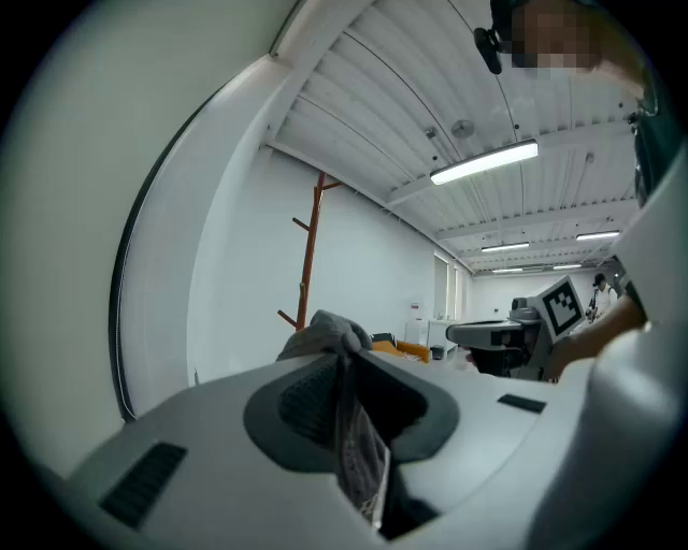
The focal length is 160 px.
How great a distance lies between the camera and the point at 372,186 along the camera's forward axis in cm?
210.1

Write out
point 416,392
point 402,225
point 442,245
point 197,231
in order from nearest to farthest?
point 416,392 < point 197,231 < point 402,225 < point 442,245

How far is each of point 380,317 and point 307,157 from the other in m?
2.273

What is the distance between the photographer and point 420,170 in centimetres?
173.2

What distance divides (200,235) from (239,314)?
3.663ft

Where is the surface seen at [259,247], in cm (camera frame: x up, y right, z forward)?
(25.4, -80.7, 139.8)

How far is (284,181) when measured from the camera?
1.530 m

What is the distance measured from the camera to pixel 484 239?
3.201m

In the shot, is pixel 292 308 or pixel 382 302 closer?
pixel 292 308

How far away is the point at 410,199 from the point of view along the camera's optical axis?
2.378m

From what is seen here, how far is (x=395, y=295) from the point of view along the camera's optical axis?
2.552 metres

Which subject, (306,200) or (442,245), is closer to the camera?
(306,200)

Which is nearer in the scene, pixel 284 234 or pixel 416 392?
pixel 416 392

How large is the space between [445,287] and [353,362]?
16.384 feet

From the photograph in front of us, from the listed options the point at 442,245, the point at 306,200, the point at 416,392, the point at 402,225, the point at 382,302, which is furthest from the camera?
the point at 442,245

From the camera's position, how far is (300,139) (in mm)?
1432

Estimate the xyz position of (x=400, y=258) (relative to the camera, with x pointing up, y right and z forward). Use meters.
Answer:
(0.280, 0.928, 2.672)

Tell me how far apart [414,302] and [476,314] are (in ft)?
14.482

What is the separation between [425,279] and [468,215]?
1530 mm

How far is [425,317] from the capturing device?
2730 mm

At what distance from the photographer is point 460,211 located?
7.871 ft

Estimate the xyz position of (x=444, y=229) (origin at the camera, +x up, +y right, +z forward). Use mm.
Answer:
(999, 2162, 3170)

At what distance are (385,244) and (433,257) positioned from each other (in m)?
1.812
